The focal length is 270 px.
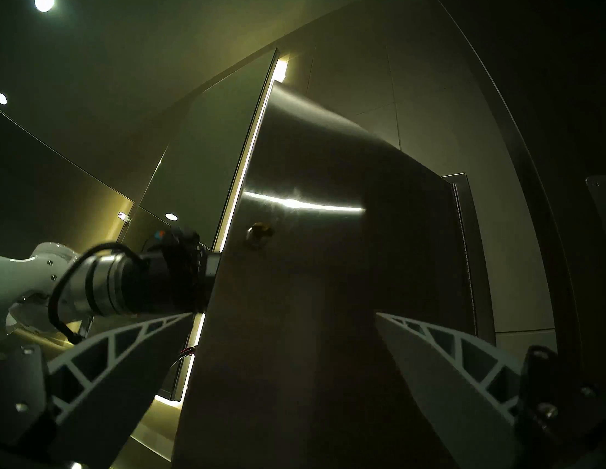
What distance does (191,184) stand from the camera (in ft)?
3.06

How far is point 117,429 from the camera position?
0.186 feet

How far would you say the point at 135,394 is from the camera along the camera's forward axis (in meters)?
0.07

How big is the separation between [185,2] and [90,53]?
2.508 feet

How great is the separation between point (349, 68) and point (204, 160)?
61.6cm

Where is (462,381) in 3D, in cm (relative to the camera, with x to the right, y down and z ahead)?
(4.2, 3.8, 6.4)

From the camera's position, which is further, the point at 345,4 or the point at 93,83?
the point at 93,83

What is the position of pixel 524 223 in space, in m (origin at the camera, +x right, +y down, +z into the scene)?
(0.380, -0.021, 0.422)

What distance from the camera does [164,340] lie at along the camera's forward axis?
0.08 metres

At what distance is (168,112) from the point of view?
5.623ft

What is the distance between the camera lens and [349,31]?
1.06m

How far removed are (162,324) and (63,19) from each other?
7.446 feet

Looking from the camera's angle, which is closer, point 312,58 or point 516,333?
point 516,333

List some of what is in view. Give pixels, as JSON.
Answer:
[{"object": "key", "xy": [261, 230]}]

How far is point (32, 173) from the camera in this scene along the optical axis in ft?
2.86

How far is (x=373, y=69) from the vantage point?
0.84 metres

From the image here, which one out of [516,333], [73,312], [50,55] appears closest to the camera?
[73,312]

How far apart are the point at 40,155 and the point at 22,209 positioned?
9.77 inches
